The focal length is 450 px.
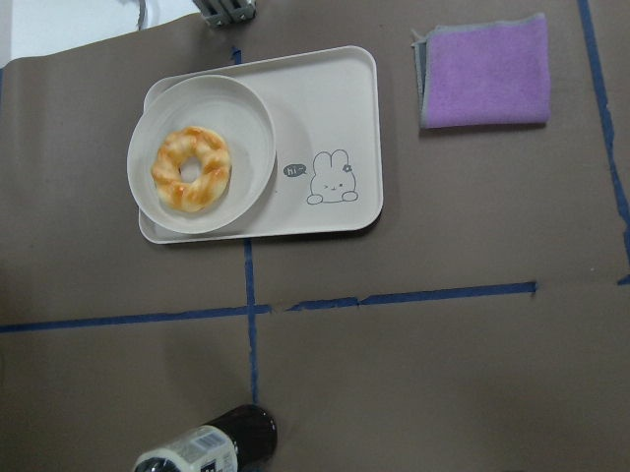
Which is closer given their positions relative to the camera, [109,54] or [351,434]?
[351,434]

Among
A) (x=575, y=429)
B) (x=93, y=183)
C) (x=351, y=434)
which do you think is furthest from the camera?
(x=93, y=183)

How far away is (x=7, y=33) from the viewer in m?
0.861

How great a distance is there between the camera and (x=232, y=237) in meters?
0.534

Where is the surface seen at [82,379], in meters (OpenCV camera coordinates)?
(-0.295, 0.182, 0.572)

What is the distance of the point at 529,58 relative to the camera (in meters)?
0.471

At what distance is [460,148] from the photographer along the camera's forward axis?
492 millimetres

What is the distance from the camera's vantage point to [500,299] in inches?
18.02

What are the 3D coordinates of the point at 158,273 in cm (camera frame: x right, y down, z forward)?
(-19.6, 4.9, 56.7)

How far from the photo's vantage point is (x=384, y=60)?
532mm

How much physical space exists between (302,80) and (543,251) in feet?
1.093

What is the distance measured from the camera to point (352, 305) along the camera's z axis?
49.7cm

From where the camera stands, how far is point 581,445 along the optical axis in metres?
0.419

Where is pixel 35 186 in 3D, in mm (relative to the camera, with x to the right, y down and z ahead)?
(-397, -68, 643)

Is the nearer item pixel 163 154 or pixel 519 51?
pixel 519 51

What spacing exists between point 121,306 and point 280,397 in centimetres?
23.6

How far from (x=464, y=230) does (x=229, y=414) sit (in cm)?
30.9

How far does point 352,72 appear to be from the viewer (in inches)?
21.17

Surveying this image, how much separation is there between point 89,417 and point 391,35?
23.24 inches

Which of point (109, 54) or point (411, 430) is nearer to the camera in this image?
point (411, 430)

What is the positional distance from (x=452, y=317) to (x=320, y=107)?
282mm

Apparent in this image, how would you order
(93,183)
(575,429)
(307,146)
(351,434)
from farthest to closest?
(93,183) > (307,146) > (351,434) > (575,429)

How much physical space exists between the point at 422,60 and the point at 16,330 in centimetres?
62.7
